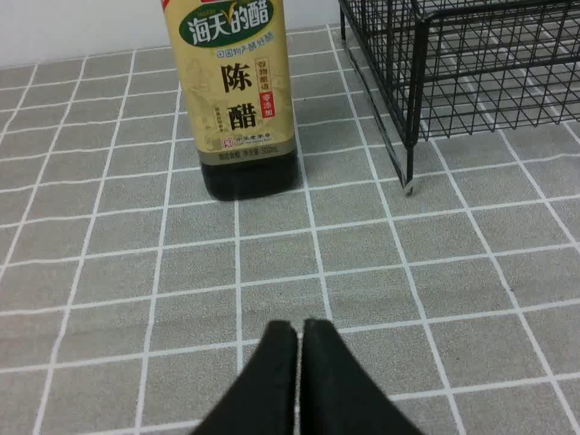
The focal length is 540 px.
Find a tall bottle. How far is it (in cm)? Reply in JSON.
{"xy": [226, 32], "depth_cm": 29.3}
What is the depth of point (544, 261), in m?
0.31
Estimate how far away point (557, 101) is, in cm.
42.1
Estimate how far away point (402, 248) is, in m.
0.32
